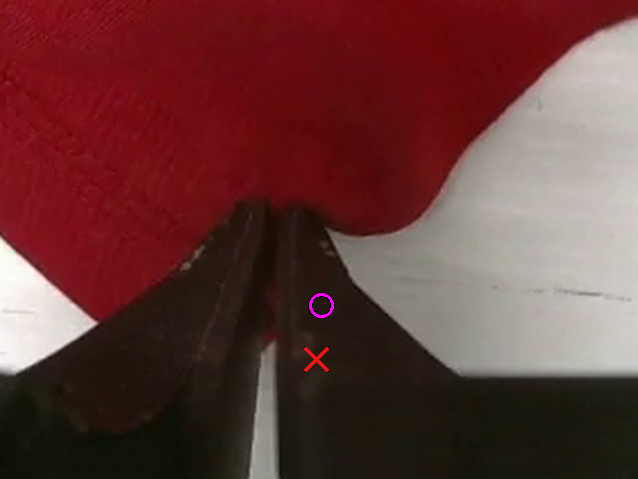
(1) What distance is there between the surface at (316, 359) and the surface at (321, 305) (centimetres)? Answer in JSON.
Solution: {"estimate_cm": 1.6}
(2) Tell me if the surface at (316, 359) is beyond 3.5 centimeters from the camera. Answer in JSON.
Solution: {"estimate": true}
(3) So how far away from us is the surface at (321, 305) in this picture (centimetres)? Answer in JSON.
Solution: {"estimate_cm": 10.1}
